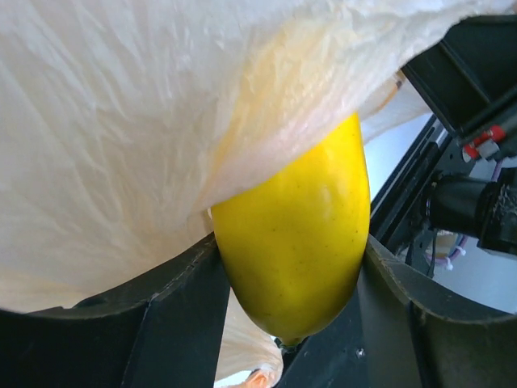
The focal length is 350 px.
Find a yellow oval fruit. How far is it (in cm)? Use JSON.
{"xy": [296, 243], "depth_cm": 11.1}
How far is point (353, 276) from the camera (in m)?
0.125
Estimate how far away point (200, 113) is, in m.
0.209
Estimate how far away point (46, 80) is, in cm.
16.0
